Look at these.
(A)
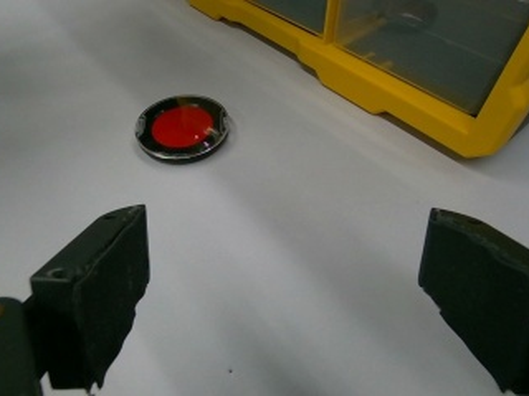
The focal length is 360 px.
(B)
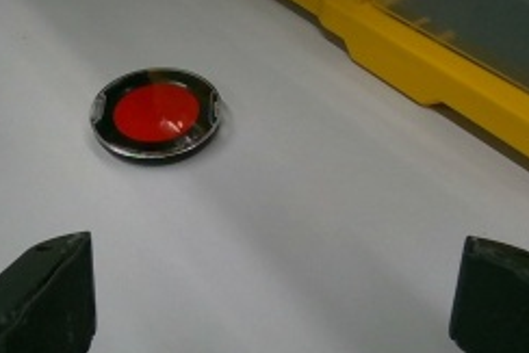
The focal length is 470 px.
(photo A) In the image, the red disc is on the left.
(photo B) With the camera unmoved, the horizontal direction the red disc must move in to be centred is right.
